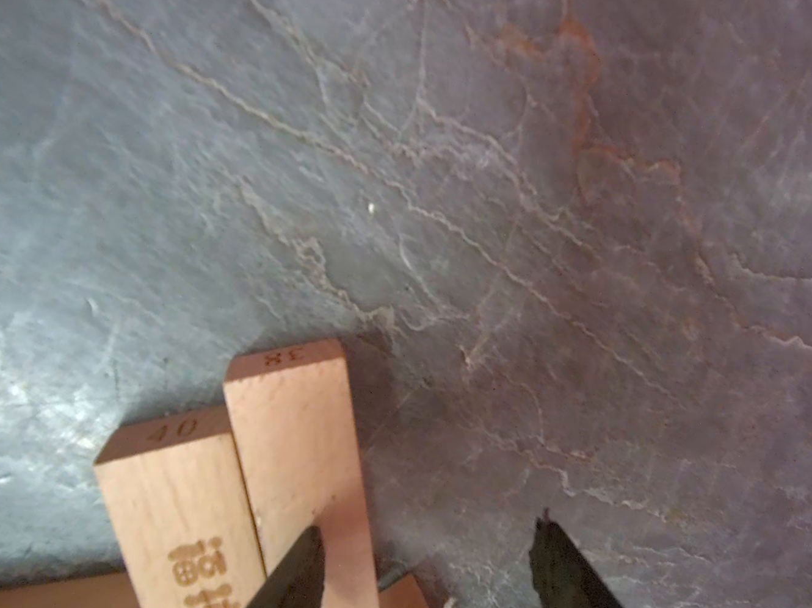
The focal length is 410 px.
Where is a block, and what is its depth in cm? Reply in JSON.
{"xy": [287, 388], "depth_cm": 8.7}
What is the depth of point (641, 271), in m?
0.13
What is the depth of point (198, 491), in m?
0.09
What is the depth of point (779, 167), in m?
0.14
